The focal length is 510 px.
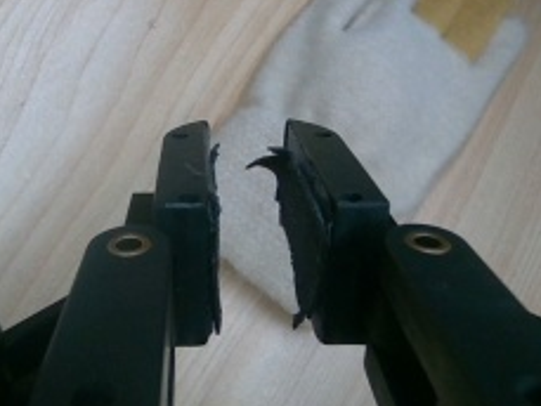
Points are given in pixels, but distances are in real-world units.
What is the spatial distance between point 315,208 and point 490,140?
0.582 ft

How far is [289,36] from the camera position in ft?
0.706

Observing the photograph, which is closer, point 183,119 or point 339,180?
point 339,180

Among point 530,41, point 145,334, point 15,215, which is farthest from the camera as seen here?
point 530,41

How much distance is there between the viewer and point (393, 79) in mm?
204

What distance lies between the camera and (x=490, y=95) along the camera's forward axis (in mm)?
244

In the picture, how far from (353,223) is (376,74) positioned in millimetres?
131

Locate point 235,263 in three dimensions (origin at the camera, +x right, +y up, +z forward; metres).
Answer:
(-0.013, -0.021, 0.179)

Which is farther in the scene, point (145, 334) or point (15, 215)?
point (15, 215)

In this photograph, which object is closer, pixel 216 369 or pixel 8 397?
pixel 8 397

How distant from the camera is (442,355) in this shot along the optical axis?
6.1 cm

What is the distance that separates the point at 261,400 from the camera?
182 millimetres

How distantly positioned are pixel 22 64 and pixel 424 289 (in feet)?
0.575

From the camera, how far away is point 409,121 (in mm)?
206

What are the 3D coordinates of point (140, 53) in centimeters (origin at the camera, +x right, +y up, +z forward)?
(-5.3, 6.1, 20.1)

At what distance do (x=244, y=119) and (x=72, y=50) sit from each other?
0.243 ft

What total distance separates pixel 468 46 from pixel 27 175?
19.6cm

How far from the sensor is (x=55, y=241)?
0.173 meters

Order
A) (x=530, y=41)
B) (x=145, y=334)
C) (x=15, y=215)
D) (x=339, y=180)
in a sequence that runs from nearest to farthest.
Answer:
(x=145, y=334) → (x=339, y=180) → (x=15, y=215) → (x=530, y=41)

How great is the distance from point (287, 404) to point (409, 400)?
4.61 inches

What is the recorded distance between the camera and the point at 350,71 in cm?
19.6

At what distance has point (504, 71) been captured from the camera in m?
0.251

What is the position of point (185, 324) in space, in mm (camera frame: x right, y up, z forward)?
(-14, -20, 86)
